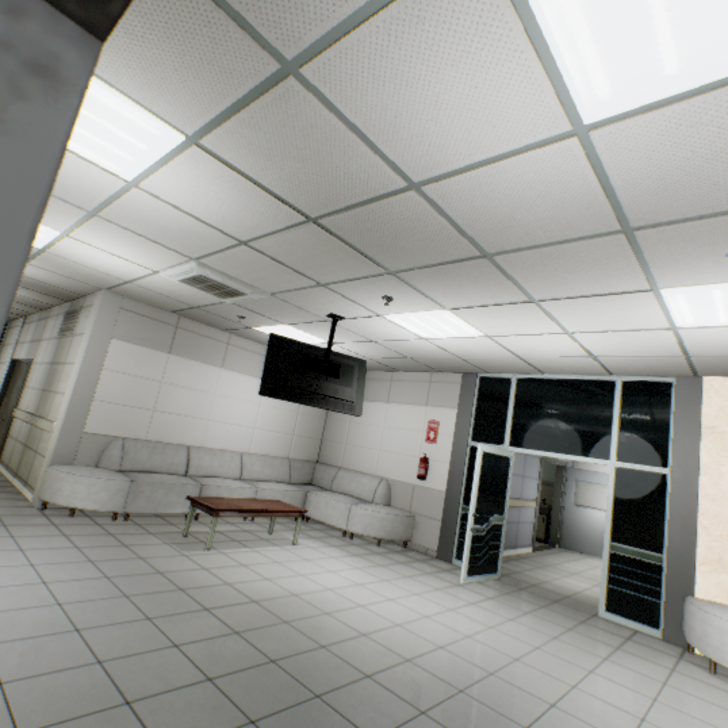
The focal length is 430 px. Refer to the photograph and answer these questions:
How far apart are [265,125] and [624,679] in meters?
5.30

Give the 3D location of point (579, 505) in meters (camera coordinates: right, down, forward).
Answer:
(5.81, 3.80, 11.37)

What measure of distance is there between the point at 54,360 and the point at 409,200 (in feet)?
25.3

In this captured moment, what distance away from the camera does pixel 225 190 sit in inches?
128

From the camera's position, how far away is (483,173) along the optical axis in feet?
8.21

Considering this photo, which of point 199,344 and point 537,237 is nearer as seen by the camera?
point 537,237

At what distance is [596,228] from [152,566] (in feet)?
17.2

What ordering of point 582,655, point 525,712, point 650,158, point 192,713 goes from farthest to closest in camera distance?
point 582,655 → point 525,712 → point 192,713 → point 650,158

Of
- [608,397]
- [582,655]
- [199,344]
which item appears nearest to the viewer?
[582,655]

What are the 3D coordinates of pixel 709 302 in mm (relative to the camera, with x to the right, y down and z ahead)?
(2872, -508, 3488)

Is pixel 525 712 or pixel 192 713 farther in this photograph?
pixel 525 712

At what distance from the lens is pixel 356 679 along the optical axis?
122 inches

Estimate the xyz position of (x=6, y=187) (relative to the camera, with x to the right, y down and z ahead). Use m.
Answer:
(-0.42, -0.21, 0.53)

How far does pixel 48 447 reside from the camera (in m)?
6.75

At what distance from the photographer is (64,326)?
7.99 metres

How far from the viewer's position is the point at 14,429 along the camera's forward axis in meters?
8.62

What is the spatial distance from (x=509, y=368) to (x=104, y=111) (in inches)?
240

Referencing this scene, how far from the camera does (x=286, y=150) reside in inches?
105

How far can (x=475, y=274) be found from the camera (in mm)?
3817

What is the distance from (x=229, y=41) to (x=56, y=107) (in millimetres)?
1827

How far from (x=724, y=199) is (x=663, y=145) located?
617 mm

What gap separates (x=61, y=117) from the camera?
564mm

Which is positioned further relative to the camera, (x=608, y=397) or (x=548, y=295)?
(x=608, y=397)
